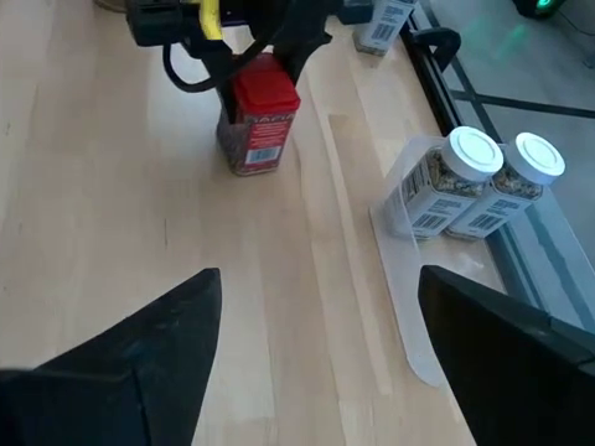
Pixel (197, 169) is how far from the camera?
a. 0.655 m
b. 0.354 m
b. 0.354 m
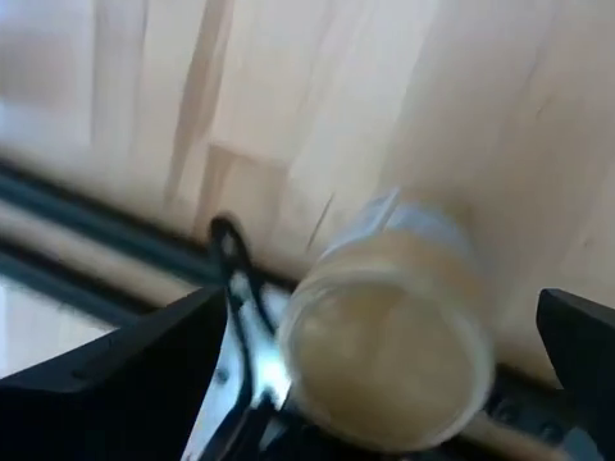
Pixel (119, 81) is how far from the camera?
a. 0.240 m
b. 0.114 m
a. 0.240 m
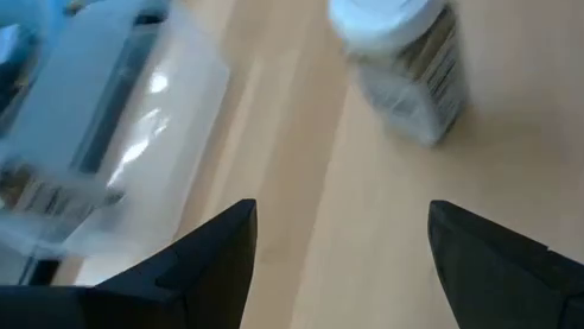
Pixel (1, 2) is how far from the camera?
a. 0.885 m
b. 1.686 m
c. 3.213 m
c. 3.213 m
